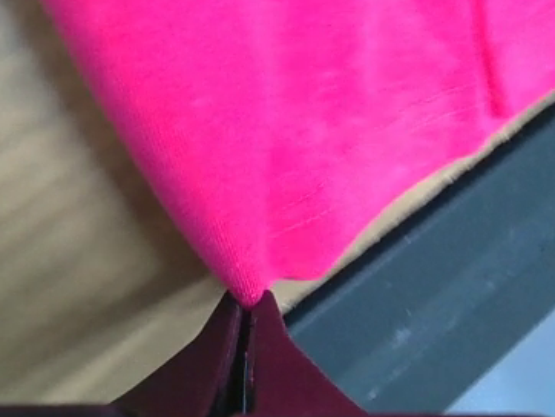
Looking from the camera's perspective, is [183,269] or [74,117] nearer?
[74,117]

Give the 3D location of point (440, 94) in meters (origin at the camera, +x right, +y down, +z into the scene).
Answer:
(0.045, -0.031, 0.167)

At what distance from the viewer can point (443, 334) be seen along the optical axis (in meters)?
0.252

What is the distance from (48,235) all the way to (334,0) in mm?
81

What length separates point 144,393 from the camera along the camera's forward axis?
8.2 centimetres

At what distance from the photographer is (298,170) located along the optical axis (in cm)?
14.8

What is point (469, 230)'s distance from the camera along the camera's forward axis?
8.94 inches

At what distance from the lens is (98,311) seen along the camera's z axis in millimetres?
141

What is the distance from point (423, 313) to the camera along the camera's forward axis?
0.235 metres

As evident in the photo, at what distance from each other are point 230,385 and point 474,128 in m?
0.124

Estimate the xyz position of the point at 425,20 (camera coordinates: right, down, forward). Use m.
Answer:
(0.038, -0.048, 0.156)

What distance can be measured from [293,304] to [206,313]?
3.5 cm

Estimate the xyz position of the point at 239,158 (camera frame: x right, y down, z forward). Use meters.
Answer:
(-0.008, -0.011, 0.135)

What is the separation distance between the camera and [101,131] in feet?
0.399

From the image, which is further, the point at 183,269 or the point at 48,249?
the point at 183,269

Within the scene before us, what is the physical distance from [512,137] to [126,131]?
154 millimetres

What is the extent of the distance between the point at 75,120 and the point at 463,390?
0.792 ft

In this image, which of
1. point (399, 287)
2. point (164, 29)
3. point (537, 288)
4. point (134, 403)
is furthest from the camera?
point (537, 288)

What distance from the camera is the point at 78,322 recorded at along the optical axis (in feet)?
0.456

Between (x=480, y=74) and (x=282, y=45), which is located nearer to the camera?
(x=282, y=45)

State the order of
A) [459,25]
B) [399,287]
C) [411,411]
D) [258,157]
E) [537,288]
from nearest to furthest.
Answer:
[258,157], [459,25], [399,287], [411,411], [537,288]

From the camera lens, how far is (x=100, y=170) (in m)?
0.125
